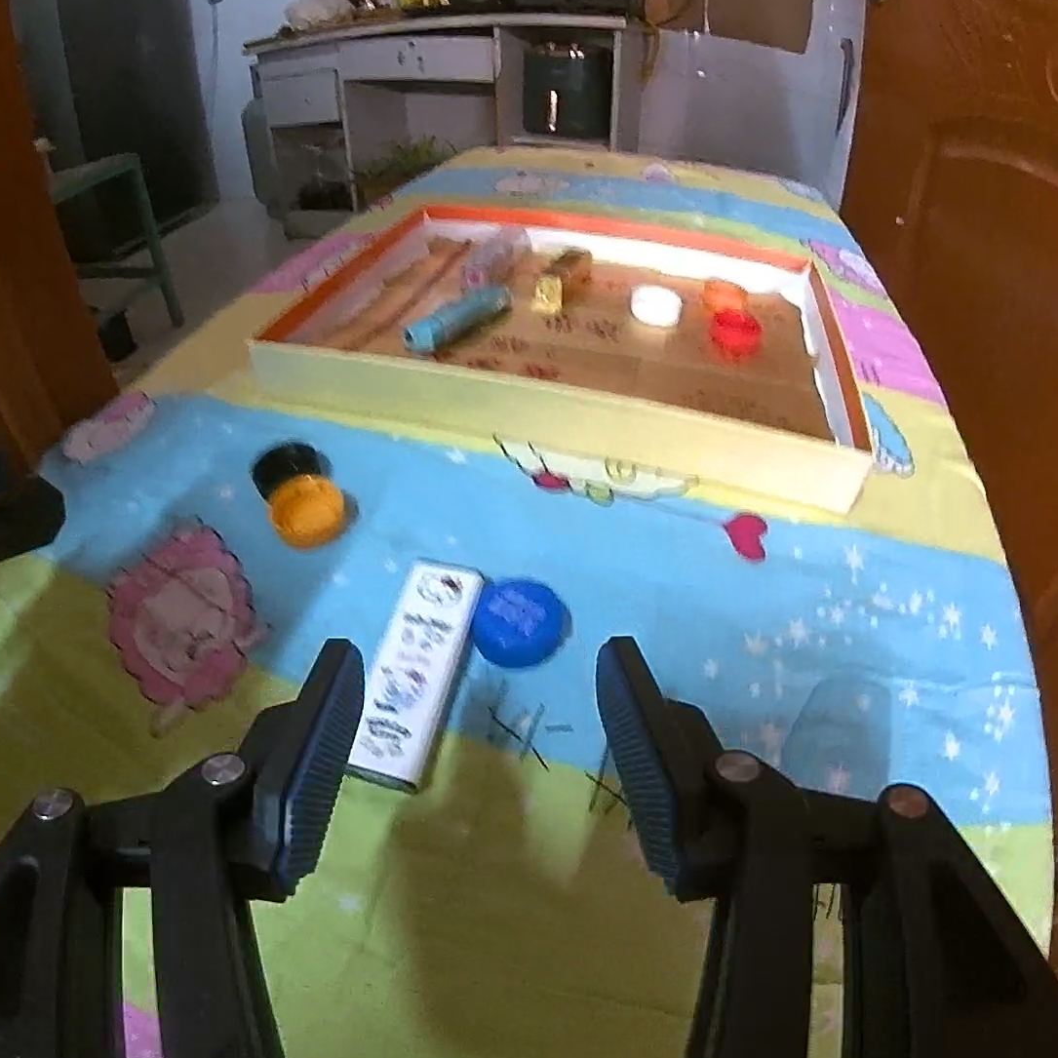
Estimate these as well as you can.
<question>Grasp planning: width of the blue cap near <520, 619> (inches)? Digits only.</question>
<answer>1.2</answer>
<question>If I drew a straight line from the white cap near <655, 307> to the blue cap near <520, 619>, how long would it be (inches)? Digits only.</question>
<answer>9.1</answer>
<question>Compute the depth of the white cap near <655, 307> in camera coordinates. Give it in inches. Digits only.</question>
<answer>13.2</answer>
